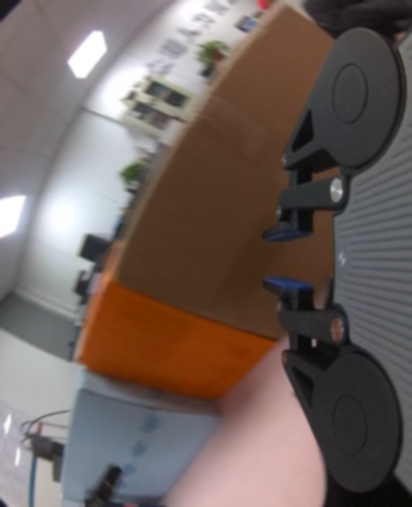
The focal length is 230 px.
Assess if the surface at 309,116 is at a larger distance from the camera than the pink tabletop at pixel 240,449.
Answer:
No
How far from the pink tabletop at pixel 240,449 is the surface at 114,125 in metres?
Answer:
4.26 m
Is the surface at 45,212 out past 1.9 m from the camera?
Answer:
Yes
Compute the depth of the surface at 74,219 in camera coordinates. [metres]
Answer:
3.46 m
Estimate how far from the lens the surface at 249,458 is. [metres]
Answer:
0.22 m
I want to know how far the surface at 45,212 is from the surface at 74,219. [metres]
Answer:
0.61 m
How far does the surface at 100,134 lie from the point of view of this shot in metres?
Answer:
3.18 m
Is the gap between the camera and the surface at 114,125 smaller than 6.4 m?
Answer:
Yes
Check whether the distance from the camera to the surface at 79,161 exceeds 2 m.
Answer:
Yes
